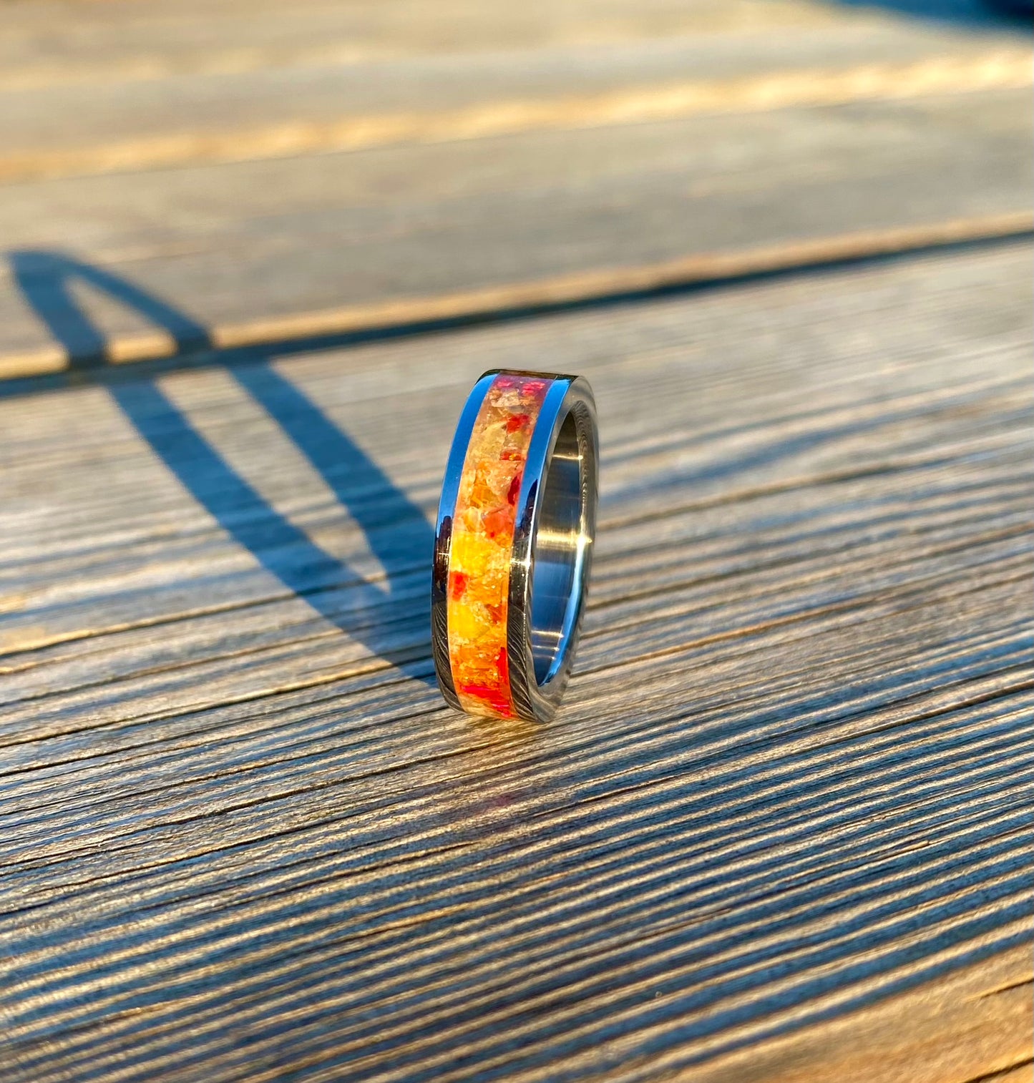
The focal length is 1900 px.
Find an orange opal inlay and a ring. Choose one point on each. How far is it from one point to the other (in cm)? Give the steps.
Orange opal inlay: pixel (489, 545), depth ~ 11.6 cm
Ring: pixel (513, 545), depth ~ 11.6 cm
Gap across the image ~ 0.1 cm
Depth gap = 11.6 - 11.6 = 0.0 cm
Total distance = sqrt(gap across the image**2 + depth gap**2) = sqrt(0.1**2 + 0.0**2) = 0.1 cm
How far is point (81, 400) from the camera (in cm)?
17.1
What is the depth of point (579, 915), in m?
0.112
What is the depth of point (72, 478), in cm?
15.7
